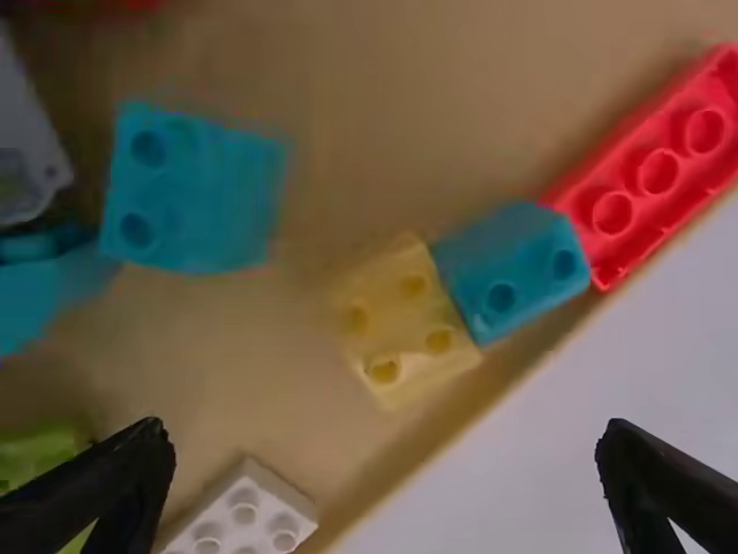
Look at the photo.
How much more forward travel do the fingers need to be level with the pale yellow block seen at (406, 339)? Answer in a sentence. Along the gripper's pointing direction, the pale yellow block seen at (406, 339) lies ahead of the fingertips by 3.0 centimetres.
